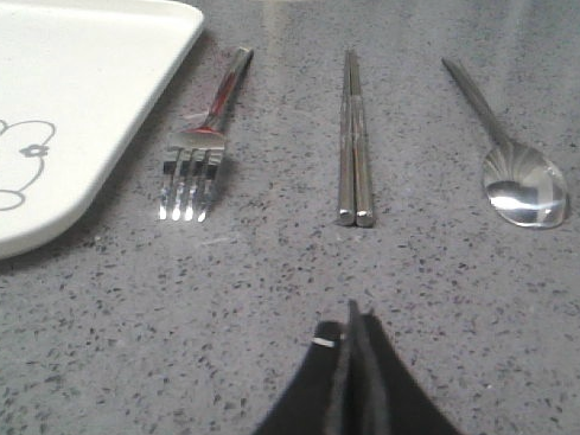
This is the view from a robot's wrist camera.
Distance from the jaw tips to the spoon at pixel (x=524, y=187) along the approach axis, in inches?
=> 5.9 inches.
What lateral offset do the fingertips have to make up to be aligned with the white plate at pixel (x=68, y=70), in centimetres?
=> Left: 15.5 centimetres.
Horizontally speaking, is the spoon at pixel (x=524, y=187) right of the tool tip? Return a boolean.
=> True
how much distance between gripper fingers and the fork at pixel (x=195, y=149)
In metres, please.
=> 0.154 metres.
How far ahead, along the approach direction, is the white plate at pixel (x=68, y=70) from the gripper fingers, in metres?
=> 0.232 metres.
